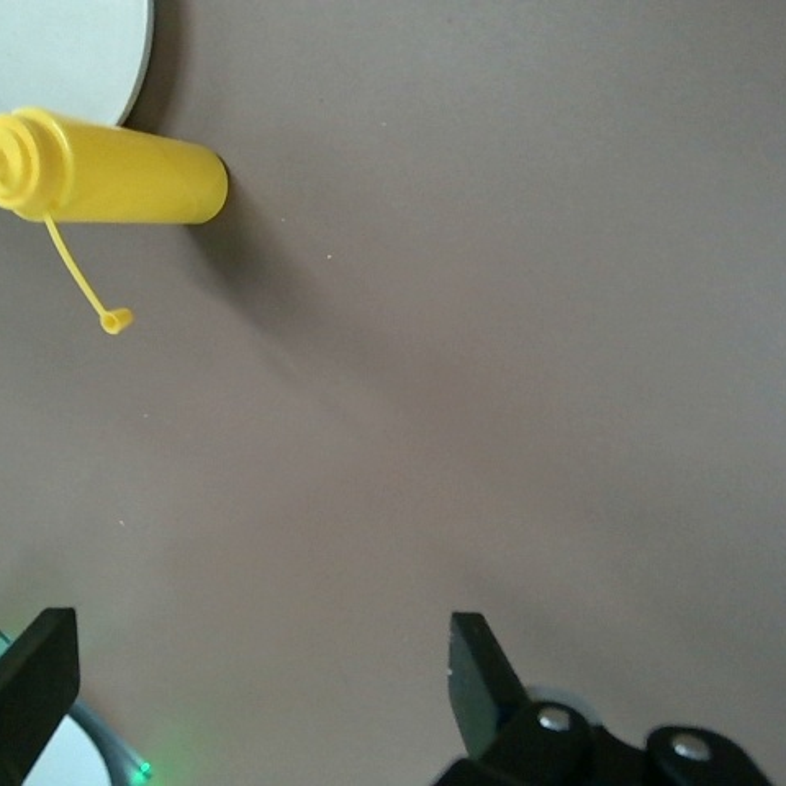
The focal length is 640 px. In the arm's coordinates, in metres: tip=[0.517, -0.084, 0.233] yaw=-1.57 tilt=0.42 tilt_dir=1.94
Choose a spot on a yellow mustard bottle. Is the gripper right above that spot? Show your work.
Yellow mustard bottle: at (51, 167)
Going straight down, the gripper lands at: (441, 400)
Error right in the image ≈ -0.141 m
Error up in the image ≈ 0.125 m
Image right, in the arm's axes = (cos(yaw), sin(yaw)) = (cos(-1.57), sin(-1.57)) = (0.001, -1.000)
Image up, in the arm's axes = (-sin(yaw), cos(yaw)) = (1.000, 0.001)
Move = error right × image right + error up × image up = -0.141 × (0.001, -1.000) + 0.125 × (1.000, 0.001) = (0.125, 0.141) m
Target = tip + move = (0.517, -0.084) + (0.125, 0.141) = (0.642, 0.057) m
Distance to move = √(0.125² + 0.141²) = 0.188 m
Lined up (within 0.02 m)? 0.188 ≥ 0.02, so no
